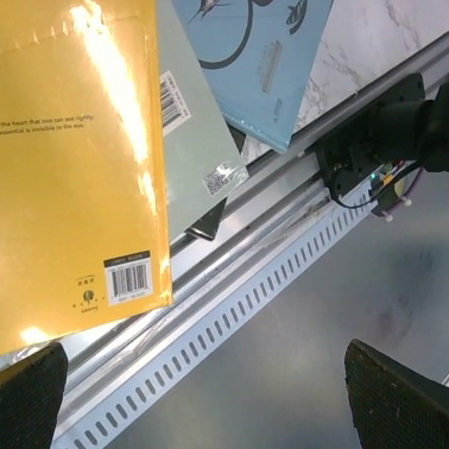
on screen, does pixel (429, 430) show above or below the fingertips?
Below
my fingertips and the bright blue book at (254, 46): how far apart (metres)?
0.317 m
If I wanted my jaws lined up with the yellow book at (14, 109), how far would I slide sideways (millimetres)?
Left: 97 mm
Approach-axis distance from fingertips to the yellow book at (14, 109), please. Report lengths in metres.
0.141 m
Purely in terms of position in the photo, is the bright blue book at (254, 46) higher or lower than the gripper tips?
Higher
